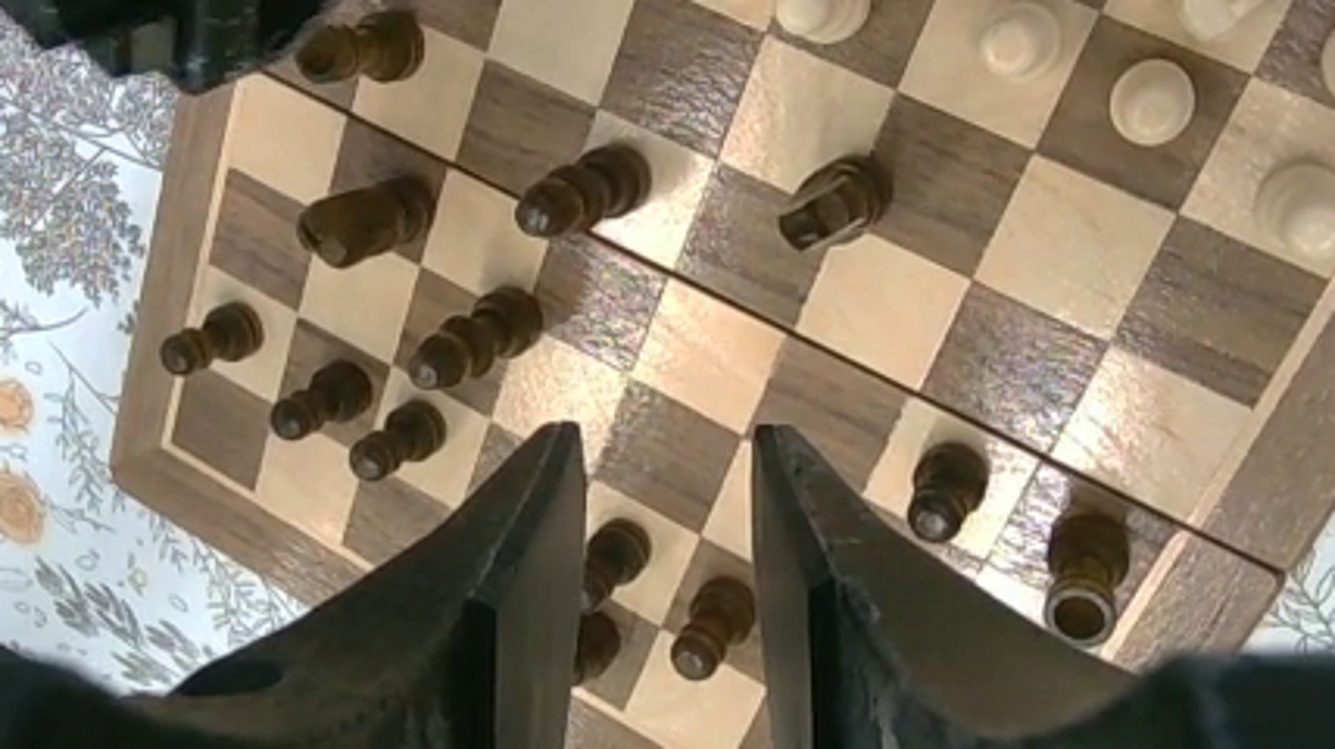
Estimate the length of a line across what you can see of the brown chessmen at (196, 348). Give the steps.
Real span ≈ 2.8 cm
Opposite edges: (163, 366), (258, 318)
Apparent span = √((258 − 163)² + (366 − 318)²) = 106 px
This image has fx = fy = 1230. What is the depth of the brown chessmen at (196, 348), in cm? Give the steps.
Depth = focal length × real span / apparent span = 1230 × 2.8 / 106 = 32.5 cm
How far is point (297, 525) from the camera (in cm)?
34.7
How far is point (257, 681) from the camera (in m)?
0.073
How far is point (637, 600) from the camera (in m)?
0.311
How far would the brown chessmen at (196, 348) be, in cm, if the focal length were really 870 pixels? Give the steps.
Depth = focal length × real span / apparent span = 870 × 2.8 / 106 = 23.0 cm
